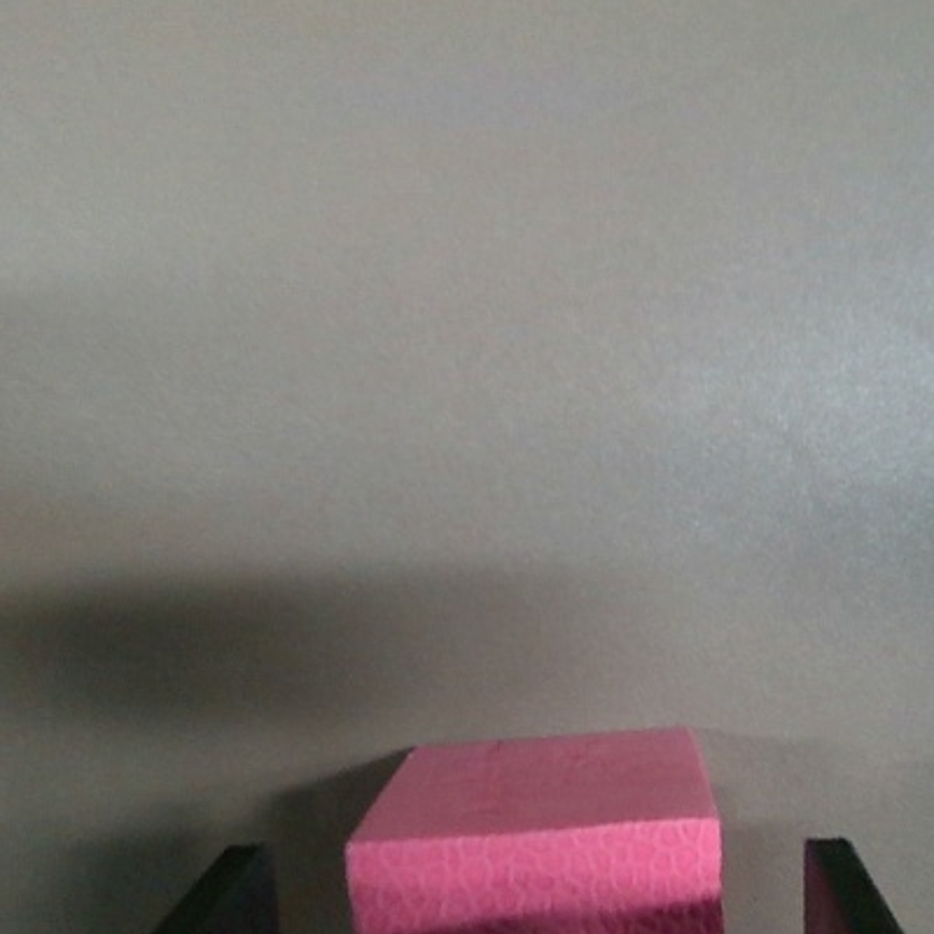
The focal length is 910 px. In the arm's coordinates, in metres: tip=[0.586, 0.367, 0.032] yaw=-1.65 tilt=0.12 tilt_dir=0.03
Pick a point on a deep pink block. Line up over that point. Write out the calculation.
Deep pink block: pixel (542, 907)
Going straight down, the gripper lands at: (544, 853)
Error right in the image ~ 0.002 m
Error up in the image ~ 0.001 m
Image right, in the arm's axes = (cos(yaw), sin(yaw)) = (cos(-1.65), sin(-1.65)) = (-0.079, -0.997)
Image up, in the arm's axes = (-sin(yaw), cos(yaw)) = (0.997, -0.079)
Move = error right * image right + error up * image up = 0.002 * (-0.079, -0.997) + 0.001 * (0.997, -0.079) = (0.001, -0.002) m
Goal = tip + move = (0.586, 0.367) + (0.001, -0.002) = (0.587, 0.365) m
Length of the move = sqrt(0.001**2 + (-0.002)**2) = 0.002 m
Lined up to begin with (within 0.02 m)? 0.002 < 0.02, so yes
